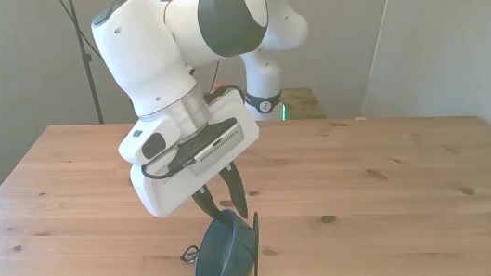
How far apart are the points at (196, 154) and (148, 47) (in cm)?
15.3
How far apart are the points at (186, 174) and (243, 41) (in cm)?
18.3
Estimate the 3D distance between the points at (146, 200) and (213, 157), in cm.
11.1
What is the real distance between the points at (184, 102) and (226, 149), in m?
0.105
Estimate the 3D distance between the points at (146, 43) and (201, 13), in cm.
7.6
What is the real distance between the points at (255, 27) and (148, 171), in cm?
21.5
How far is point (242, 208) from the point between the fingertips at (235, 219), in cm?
2.3
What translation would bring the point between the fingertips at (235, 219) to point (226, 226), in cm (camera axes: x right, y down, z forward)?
-1.5, 0.5, -2.2
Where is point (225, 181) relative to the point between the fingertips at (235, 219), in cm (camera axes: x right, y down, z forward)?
-1.6, -6.0, -1.9
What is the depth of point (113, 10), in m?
0.400
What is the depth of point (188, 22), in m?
0.443
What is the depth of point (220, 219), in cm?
52.9
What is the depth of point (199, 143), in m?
0.491
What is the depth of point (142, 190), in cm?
45.0
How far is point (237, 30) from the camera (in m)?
0.423
